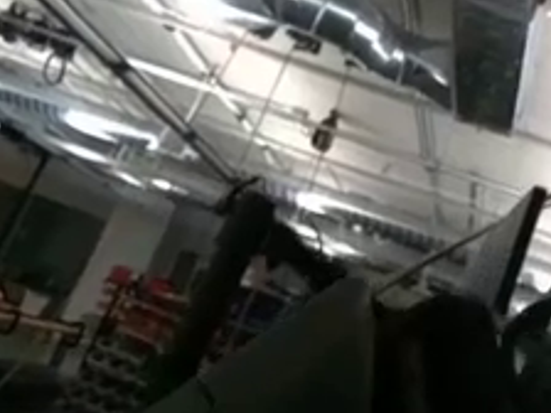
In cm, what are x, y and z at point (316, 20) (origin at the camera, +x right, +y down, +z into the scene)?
(18.4, -82.1, 355.9)

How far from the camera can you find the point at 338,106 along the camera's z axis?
495.4 cm

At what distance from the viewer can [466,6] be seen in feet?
9.635

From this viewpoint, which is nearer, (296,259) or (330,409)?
(330,409)

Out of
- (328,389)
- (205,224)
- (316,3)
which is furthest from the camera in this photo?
(205,224)

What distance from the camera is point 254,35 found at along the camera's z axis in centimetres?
434.1

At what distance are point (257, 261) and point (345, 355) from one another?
1.051 m

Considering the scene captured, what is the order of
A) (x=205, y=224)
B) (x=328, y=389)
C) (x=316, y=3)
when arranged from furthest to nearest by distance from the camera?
(x=205, y=224), (x=316, y=3), (x=328, y=389)

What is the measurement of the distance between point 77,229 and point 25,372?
1.546 m

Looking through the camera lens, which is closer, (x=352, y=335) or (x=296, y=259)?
(x=352, y=335)

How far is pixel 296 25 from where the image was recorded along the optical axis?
3.619m

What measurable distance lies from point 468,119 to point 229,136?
7.456 feet

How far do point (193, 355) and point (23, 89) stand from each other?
16.845ft

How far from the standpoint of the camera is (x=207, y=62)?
5.079 m

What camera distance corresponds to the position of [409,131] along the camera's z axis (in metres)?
4.806

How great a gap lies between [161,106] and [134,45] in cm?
41.2

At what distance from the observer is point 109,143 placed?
5717mm

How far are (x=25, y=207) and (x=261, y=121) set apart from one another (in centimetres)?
153.5

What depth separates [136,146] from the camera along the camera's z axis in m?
5.703

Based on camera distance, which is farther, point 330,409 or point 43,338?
point 43,338

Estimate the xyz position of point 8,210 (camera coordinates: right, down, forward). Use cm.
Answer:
(-158.5, 1.5, 542.1)

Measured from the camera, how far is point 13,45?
569.6 cm

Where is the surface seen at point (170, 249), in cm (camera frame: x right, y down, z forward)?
(-63.4, 27.3, 543.8)
